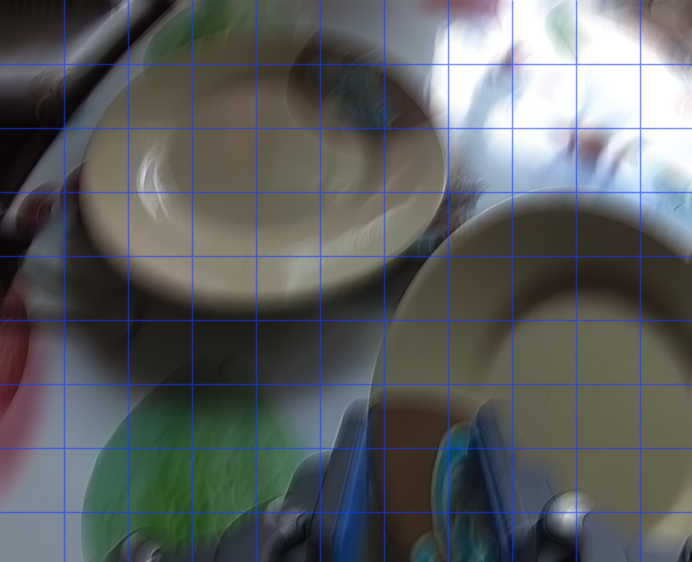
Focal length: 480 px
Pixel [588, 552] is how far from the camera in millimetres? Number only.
60
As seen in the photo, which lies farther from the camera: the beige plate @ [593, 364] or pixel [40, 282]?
pixel [40, 282]
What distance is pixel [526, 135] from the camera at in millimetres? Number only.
227
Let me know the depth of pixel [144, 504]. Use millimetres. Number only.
130
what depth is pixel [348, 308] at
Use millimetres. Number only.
170
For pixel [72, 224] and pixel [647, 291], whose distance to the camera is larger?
pixel [72, 224]
